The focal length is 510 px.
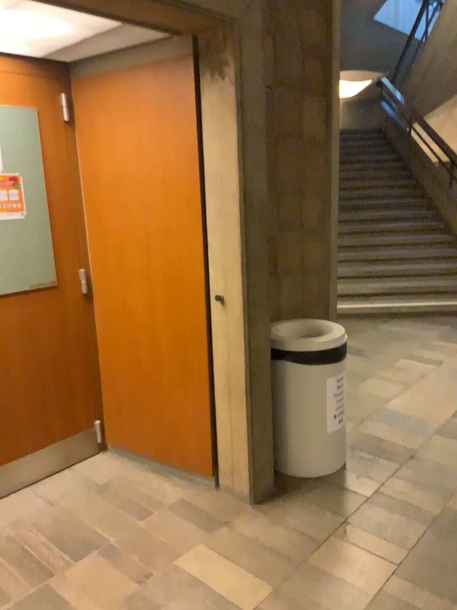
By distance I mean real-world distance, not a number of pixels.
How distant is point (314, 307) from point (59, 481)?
5.87ft

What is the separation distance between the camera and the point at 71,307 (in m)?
2.73

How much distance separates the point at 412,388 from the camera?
369cm

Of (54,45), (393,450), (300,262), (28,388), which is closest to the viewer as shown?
(54,45)

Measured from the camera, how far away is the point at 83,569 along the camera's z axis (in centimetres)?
205

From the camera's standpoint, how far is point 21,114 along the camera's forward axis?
238cm

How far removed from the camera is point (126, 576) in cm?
200

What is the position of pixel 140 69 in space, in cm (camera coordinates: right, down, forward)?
(-40, -104, 232)

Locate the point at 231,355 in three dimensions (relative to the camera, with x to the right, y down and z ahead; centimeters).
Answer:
(2, 26, 233)

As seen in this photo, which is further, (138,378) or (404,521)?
(138,378)

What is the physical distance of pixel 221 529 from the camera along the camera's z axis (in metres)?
2.25

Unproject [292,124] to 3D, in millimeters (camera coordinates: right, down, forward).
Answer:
(367, -979, 2861)

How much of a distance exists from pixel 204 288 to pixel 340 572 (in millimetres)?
1296

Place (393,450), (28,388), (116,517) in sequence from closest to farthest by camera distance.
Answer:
(116,517), (28,388), (393,450)

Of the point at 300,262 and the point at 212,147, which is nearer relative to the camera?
the point at 212,147

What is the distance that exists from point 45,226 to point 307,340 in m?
1.42

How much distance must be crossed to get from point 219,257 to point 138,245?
490 mm

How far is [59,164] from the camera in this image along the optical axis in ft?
8.41

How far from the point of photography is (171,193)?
2.36 metres

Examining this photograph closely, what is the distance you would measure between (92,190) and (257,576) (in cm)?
195

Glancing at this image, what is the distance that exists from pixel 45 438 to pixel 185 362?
898 millimetres

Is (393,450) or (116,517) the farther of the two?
(393,450)

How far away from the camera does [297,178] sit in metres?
2.97
